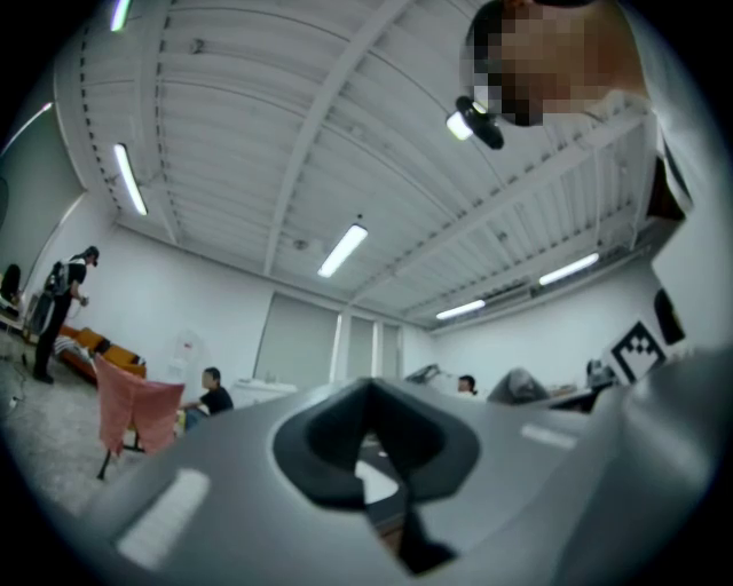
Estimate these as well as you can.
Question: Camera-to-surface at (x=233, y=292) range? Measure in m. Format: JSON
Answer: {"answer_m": 2.66}

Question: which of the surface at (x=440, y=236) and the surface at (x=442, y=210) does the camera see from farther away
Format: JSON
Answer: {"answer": "surface at (x=440, y=236)"}

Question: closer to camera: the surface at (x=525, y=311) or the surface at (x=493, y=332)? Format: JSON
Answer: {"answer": "surface at (x=525, y=311)"}

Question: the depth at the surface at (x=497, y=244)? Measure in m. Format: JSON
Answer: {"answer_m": 2.17}

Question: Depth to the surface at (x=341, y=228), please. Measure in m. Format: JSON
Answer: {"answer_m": 2.19}

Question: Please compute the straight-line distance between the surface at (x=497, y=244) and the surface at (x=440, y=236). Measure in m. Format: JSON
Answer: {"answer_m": 0.99}

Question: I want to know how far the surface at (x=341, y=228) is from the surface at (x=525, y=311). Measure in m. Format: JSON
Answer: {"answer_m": 4.43}

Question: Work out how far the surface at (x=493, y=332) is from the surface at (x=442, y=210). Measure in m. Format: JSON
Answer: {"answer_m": 3.66}

